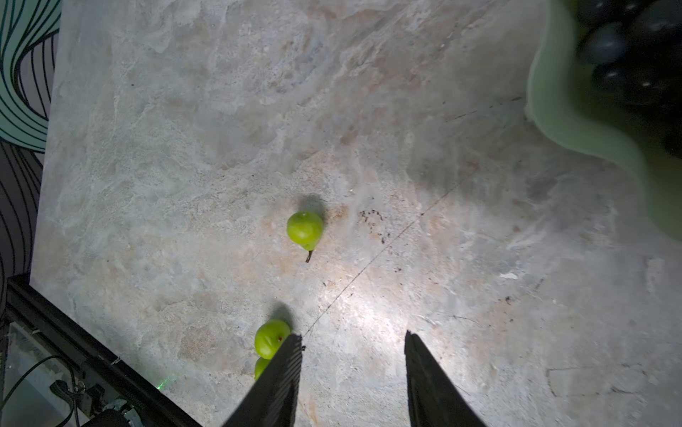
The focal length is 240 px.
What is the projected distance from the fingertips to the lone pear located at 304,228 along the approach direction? Approximately 106 mm
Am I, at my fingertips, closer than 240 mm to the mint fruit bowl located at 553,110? Yes
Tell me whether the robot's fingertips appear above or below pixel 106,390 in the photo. Above
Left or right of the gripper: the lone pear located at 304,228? Left
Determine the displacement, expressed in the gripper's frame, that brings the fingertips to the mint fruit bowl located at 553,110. Right by 104 mm, up by 75 mm, forward by 66 mm
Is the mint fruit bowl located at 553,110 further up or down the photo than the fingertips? Up
